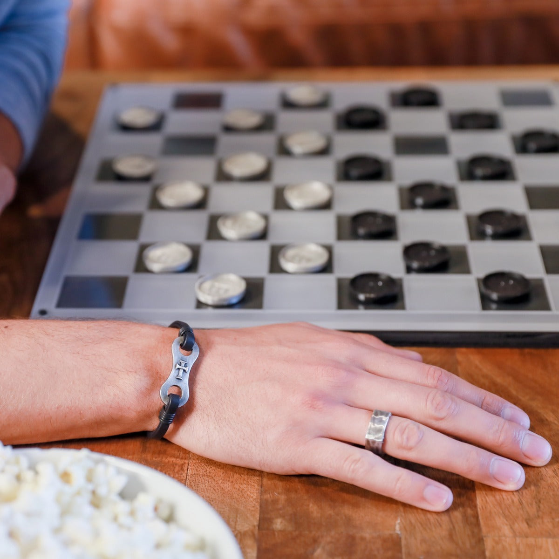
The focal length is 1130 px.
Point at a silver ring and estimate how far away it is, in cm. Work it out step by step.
Pixel: (377, 431)
Edge pixels: (372, 452), (380, 410)
Apparent span = √((380 - 372)² + (452 - 410)²) = 43 px
Actual span ≈ 2.2 cm
Distance = focal length × actual span / apparent span = 1130 × 2.2 / 43 = 57.8 cm
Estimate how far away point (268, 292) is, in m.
0.710
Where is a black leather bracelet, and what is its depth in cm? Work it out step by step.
Pixel: (176, 378)
Edge pixels: (161, 438), (189, 327)
Apparent span = √((189 - 161)² + (438 - 327)²) = 114 px
Actual span ≈ 6.1 cm
Distance = focal length × actual span / apparent span = 1130 × 6.1 / 114 = 60.5 cm
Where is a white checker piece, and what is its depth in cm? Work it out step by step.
Pixel: (167, 257)
Edge pixels: (142, 258), (192, 255)
Apparent span = √((192 - 142)² + (258 - 255)²) = 50 px
Actual span ≈ 3.3 cm
Distance = focal length × actual span / apparent span = 1130 × 3.3 / 50 = 74.6 cm
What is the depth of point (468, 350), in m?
0.668
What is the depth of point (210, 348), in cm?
62.3
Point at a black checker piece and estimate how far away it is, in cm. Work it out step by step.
Pixel: (505, 287)
Edge pixels: (480, 285), (530, 288)
Apparent span = √((530 - 480)² + (288 - 285)²) = 50 px
Actual span ≈ 3.0 cm
Distance = focal length × actual span / apparent span = 1130 × 3.0 / 50 = 67.8 cm
